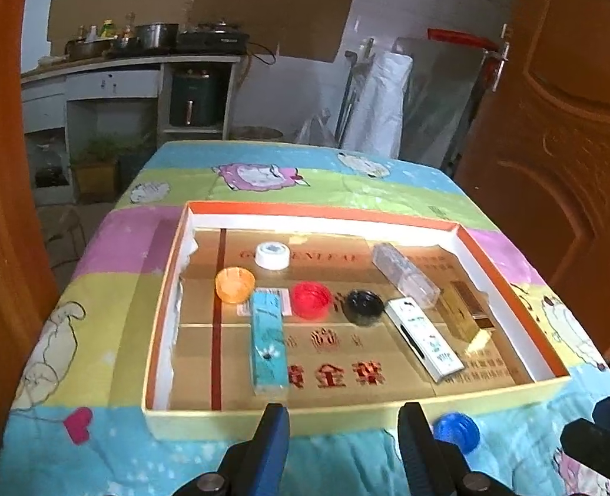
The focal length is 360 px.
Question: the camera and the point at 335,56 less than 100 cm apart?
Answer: no

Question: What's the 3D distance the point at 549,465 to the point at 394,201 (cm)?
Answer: Just about 39.0 cm.

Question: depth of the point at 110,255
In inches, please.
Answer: Looks like 12.1 in.

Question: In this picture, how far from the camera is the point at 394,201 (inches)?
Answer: It's 19.6 in away.

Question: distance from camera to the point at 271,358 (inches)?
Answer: The camera is 8.7 in from the point at 271,358.

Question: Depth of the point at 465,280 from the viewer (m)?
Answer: I'd estimate 0.349 m.

